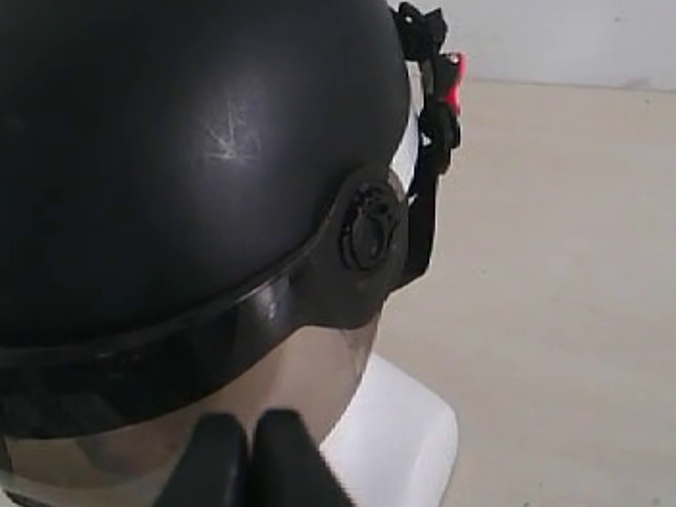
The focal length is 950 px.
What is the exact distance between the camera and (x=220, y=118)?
0.984 ft

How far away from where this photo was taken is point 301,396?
1.134 feet

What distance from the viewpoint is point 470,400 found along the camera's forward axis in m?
0.638

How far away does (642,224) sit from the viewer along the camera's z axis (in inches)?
27.93

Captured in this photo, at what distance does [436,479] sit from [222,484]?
0.490 metres

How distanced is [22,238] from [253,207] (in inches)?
2.98

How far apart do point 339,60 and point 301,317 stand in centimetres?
8.9

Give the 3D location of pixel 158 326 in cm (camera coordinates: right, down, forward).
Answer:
(-5.8, 2.4, 30.2)

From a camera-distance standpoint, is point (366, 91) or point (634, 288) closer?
point (366, 91)

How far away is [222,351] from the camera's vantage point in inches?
12.19

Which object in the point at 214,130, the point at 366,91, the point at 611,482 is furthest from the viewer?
the point at 611,482

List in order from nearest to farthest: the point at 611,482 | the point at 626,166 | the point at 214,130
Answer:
the point at 214,130, the point at 611,482, the point at 626,166

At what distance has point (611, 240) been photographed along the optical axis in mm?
706

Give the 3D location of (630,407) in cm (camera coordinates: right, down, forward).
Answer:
(17.8, 9.4, 60.8)

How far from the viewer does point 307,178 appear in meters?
0.318

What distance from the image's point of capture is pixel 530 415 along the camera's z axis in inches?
24.40

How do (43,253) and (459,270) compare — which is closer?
(43,253)

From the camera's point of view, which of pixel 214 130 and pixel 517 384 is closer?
pixel 214 130

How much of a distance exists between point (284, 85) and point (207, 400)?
0.107m

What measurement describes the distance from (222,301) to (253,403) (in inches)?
1.67

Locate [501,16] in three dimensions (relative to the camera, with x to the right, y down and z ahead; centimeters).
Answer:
(13.6, -19.9, 80.9)

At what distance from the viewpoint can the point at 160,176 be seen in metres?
0.295
